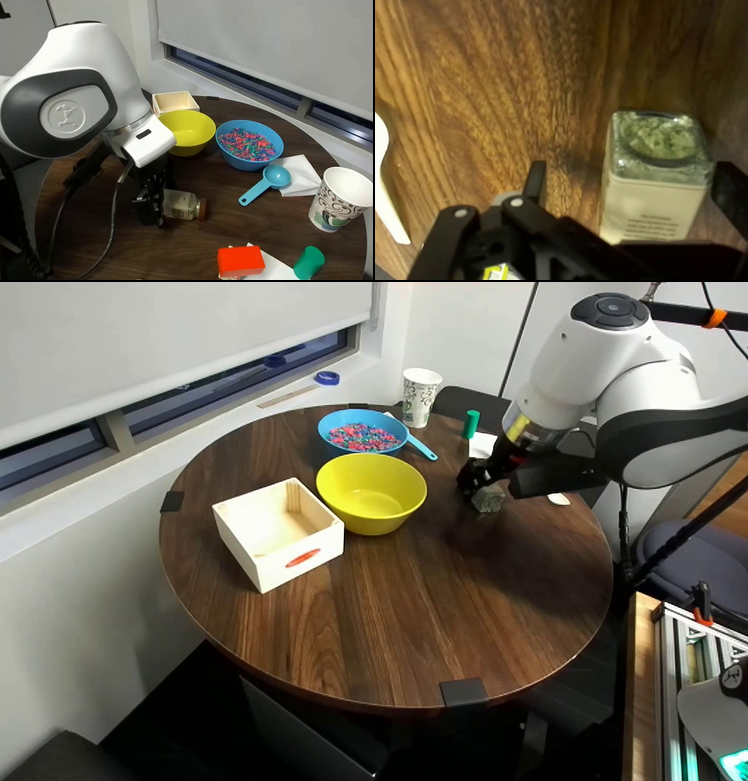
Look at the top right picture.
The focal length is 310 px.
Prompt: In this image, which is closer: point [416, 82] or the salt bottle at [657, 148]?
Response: the salt bottle at [657, 148]

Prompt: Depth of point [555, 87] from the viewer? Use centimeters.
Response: 14.9 centimeters

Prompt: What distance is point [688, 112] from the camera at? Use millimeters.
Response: 150 millimeters

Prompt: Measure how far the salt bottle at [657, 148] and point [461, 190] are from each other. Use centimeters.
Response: 13.4 centimeters

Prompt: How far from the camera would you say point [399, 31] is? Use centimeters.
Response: 14.0 centimeters

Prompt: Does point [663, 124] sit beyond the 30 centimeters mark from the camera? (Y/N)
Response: N

